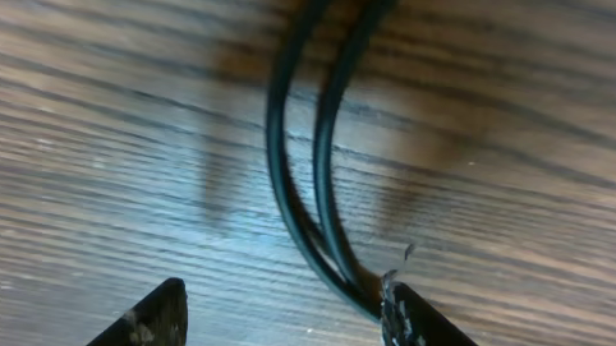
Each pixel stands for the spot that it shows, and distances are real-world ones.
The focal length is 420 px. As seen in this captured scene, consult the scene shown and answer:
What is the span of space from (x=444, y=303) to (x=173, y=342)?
0.250 ft

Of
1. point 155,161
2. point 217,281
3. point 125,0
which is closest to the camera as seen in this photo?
point 125,0

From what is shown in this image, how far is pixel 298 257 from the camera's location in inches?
4.43

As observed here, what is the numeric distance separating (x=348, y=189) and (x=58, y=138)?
0.068 metres

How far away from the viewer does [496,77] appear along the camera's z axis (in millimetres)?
83

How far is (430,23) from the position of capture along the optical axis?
77 mm

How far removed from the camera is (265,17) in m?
0.077

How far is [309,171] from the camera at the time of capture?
0.097m

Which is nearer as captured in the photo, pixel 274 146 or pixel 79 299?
pixel 274 146

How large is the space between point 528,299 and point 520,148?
0.171 feet

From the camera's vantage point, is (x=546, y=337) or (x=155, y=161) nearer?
(x=155, y=161)

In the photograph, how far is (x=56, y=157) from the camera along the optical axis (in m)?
0.095

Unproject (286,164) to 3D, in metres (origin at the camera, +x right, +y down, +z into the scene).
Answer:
(-0.005, -0.002, 0.095)

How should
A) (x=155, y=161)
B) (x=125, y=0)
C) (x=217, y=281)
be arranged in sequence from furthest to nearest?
(x=217, y=281)
(x=155, y=161)
(x=125, y=0)

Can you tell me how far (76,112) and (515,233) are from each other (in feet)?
0.355

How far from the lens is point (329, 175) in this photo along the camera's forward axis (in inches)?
3.81

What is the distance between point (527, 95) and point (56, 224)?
0.117 meters

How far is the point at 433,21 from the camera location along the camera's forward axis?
77 mm

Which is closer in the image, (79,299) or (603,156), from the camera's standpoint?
(603,156)

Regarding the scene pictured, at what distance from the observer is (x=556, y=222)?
4.11 inches

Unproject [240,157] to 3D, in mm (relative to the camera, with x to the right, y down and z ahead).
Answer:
(-15, -4, 95)

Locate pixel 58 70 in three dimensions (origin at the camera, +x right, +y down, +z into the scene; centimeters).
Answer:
(-5.2, -2.1, 8.3)

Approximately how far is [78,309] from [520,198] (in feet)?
0.428
